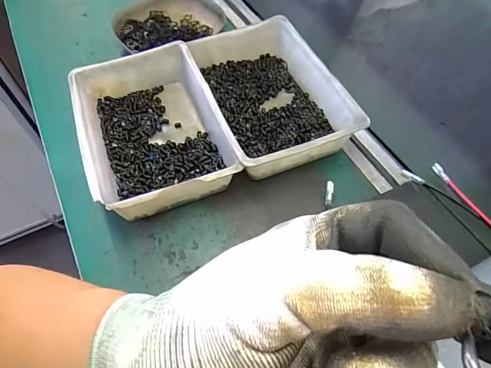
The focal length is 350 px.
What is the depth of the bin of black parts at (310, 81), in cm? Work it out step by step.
Edge pixels: (247, 26), (316, 159)
Real size ≈ 17.2 cm
Apparent size = √((316 - 247)² + (159 - 26)²) = 150 px
Depth = focal length · real size / apparent size = 350 · 17.2 / 150 = 40.1 cm
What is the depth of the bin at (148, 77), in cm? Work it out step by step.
Edge pixels: (126, 56), (177, 206)
Real size ≈ 17.3 cm
Apparent size = √((177 - 126)² + (206 - 56)²) = 158 px
Depth = focal length · real size / apparent size = 350 · 17.3 / 158 = 38.3 cm
